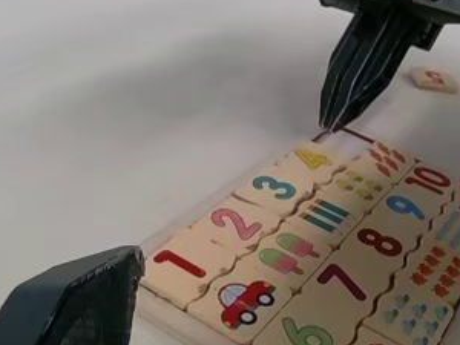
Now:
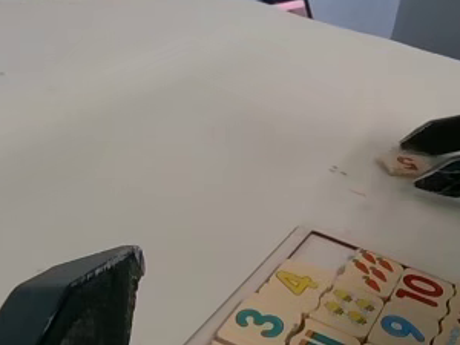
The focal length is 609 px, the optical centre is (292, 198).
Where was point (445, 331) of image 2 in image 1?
[445, 214]
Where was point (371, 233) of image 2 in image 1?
[389, 132]
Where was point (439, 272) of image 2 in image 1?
[449, 168]
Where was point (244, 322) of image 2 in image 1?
[260, 186]
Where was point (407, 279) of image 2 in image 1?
[417, 170]
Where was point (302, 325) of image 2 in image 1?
[313, 194]
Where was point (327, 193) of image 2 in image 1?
hidden
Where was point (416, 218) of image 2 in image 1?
[435, 124]
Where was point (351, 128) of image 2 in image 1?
hidden
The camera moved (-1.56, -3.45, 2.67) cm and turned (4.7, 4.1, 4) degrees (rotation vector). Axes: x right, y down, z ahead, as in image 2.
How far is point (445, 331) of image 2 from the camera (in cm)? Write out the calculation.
In image 1: (445, 214)
Lens distortion: small
Corrected for the turn = (445, 214) rotated by (-4.7, -4.1, -4) degrees = (403, 254)
Disparity in y = 254 − 331 = -77 px
Pixels from centre = 254 − 198 = 56 px
Depth = (focal length × move down − pixels from centre × move ahead) ÷ disparity = (609 × (-3.45) − 56 × 2.67) ÷ (-77) = (-2101.05 − 149.52) ÷ (-77) = -2250.57 ÷ (-77) = 29.2 cm
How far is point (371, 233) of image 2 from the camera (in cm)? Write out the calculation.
In image 1: (389, 132)
Lens distortion: small
Corrected for the turn = (389, 132) rotated by (-4.7, -4.1, -4) degrees = (341, 178)
Disparity in y = 178 − 233 = -55 px
Pixels from centre = 178 − 198 = -20 px
Depth = (focal length × move down − pixels from centre × move ahead) ÷ disparity = (609 × (-3.45) − (-20) × 2.67) ÷ (-55) = (-2101.05 − (-53.4)) ÷ (-55) = -2047.65 ÷ (-55) = 37.2 cm
